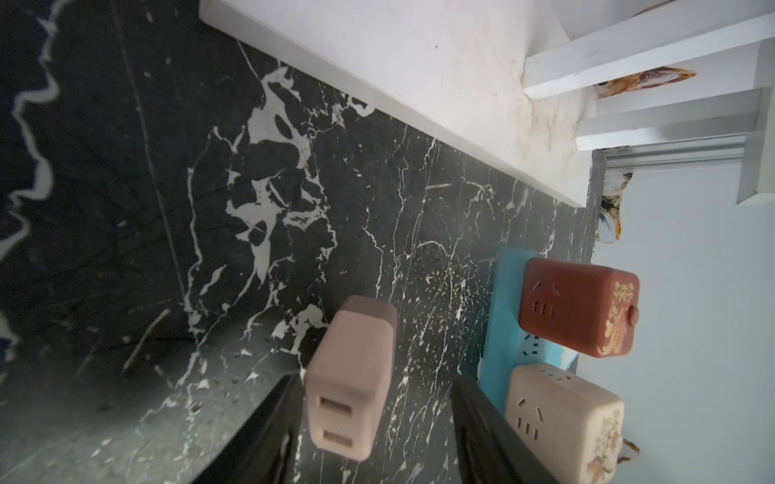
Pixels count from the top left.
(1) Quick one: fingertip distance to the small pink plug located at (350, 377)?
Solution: 15 mm
